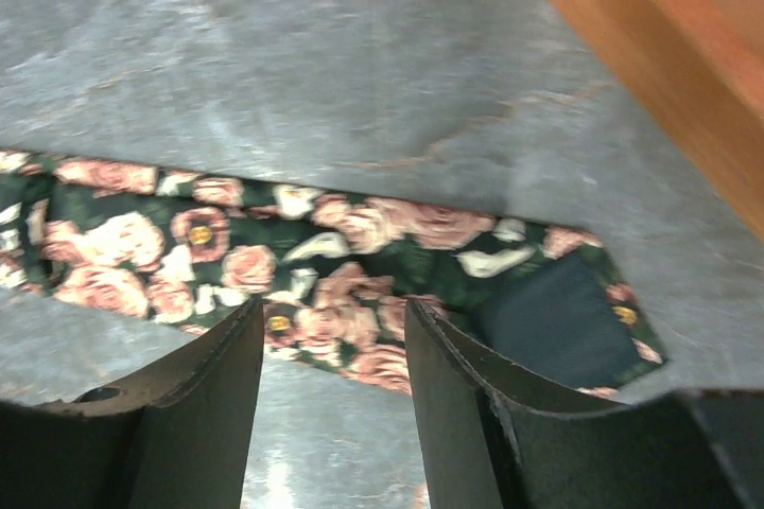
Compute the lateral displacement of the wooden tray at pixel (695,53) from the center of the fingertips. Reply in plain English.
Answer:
Looks like 8.4 centimeters right.
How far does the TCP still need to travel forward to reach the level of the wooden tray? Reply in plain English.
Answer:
About 2.1 centimeters along the axis.
